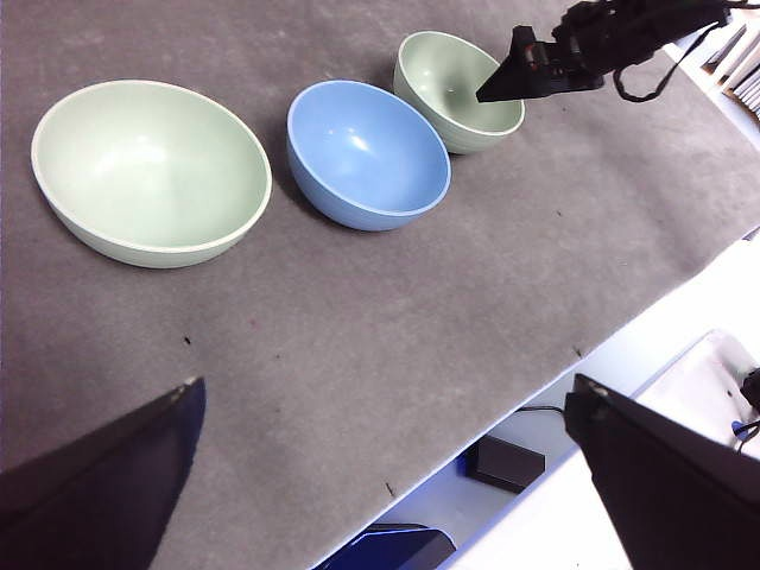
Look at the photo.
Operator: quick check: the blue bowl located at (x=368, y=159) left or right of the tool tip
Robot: Left
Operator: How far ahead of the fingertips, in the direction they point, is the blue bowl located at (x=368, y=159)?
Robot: Approximately 0.371 meters
